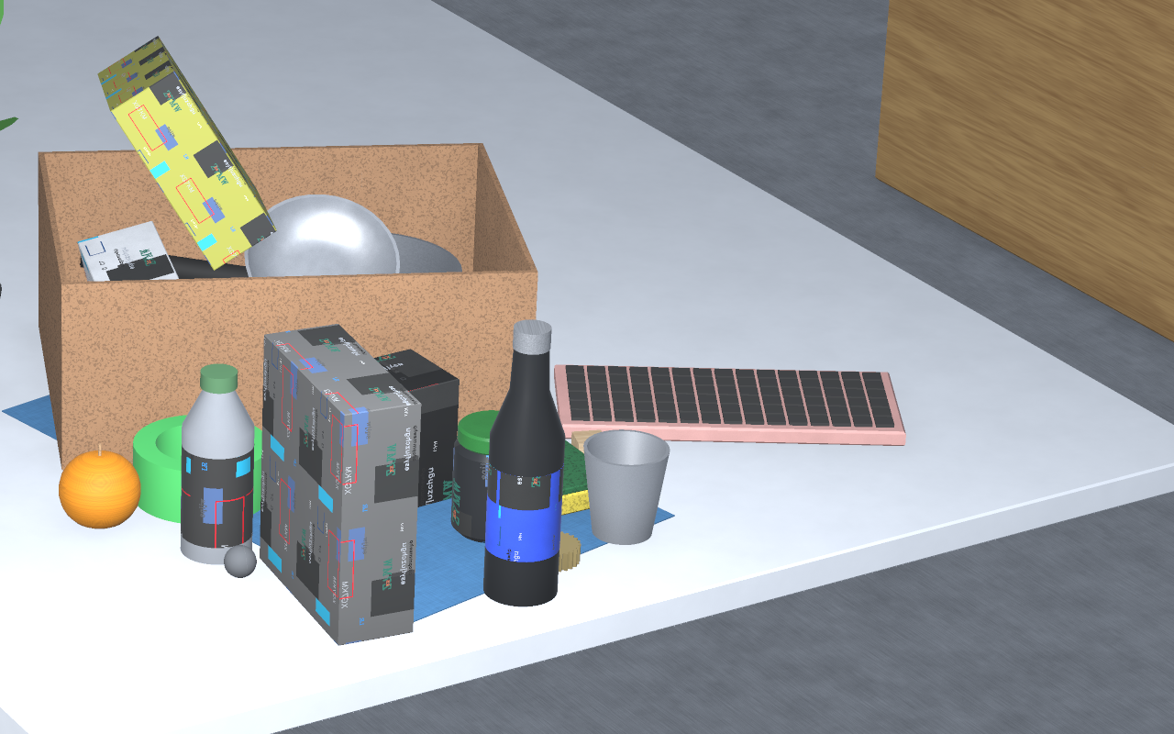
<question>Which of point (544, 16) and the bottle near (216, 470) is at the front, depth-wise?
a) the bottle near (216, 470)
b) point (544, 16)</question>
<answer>a</answer>
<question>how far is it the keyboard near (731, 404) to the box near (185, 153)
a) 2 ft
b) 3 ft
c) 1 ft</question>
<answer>a</answer>
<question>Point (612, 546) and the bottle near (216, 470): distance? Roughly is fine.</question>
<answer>1 ft</answer>
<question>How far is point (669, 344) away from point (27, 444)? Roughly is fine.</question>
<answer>2 ft</answer>
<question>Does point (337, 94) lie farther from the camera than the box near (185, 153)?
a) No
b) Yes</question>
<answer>b</answer>
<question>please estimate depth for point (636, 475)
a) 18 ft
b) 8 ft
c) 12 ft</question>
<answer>c</answer>
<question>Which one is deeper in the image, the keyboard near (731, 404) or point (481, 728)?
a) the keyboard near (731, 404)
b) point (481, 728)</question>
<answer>b</answer>
